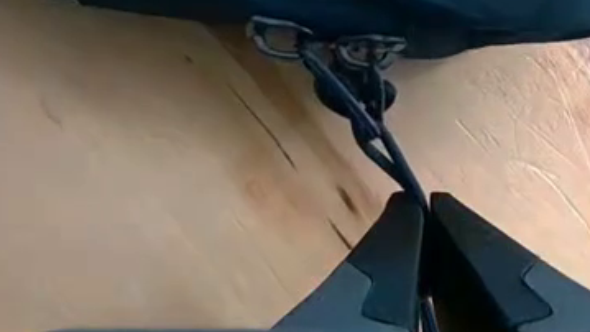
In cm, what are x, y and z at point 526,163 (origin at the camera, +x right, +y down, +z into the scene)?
(6.9, -0.1, 15.0)

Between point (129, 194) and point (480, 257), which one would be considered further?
point (129, 194)

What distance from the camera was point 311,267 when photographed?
0.137 m

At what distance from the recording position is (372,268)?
0.235 feet

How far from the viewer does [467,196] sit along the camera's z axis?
0.146m

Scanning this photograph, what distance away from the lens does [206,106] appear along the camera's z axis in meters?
0.141

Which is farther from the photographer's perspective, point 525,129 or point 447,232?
point 525,129

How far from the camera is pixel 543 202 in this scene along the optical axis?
148 millimetres

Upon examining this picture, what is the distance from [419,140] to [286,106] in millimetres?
39

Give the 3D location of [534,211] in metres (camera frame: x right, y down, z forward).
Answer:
(0.070, 0.013, 0.147)

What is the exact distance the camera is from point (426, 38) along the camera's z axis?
12.3cm

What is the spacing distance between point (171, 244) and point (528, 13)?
99 mm

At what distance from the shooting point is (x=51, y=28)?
139mm

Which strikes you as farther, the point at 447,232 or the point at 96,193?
the point at 96,193

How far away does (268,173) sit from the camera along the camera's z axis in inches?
5.50

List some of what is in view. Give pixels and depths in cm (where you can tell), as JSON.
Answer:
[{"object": "metal zipper sliders", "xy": [342, 50], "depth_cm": 12.1}, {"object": "thin pull cord", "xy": [393, 165]}]

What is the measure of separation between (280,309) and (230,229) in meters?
0.023

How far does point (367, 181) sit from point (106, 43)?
76 millimetres
